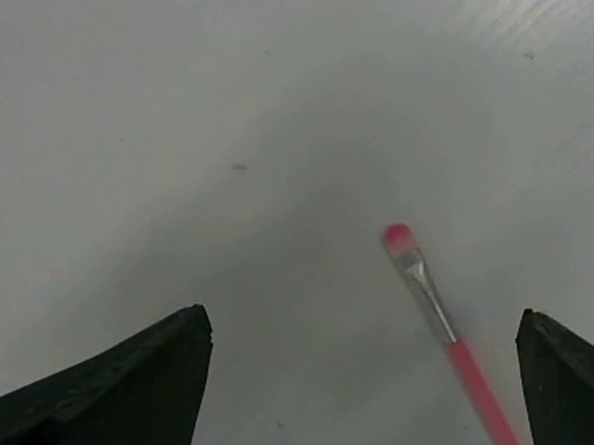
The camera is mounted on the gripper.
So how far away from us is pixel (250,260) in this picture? 0.198 m
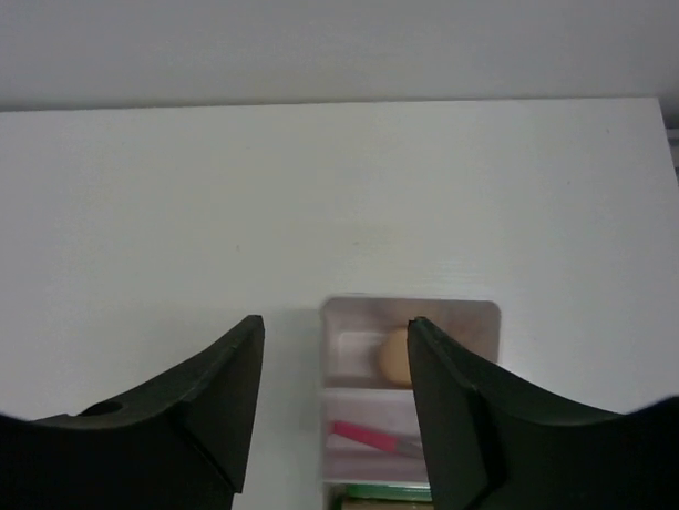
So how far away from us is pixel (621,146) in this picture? 0.391 m
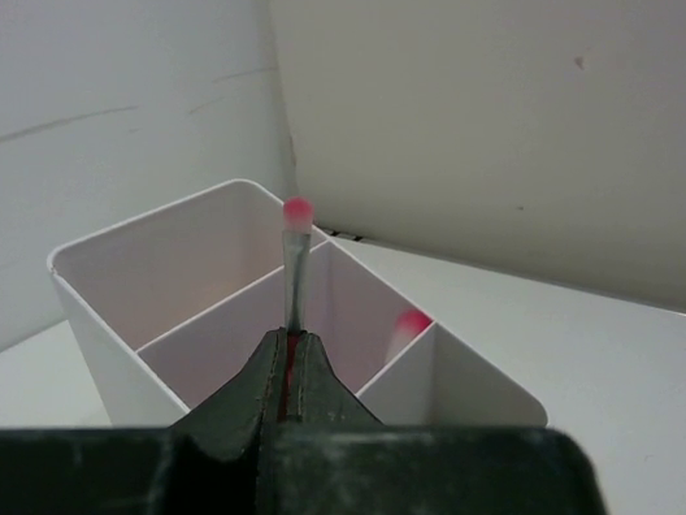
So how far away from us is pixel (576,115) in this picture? 0.389 m
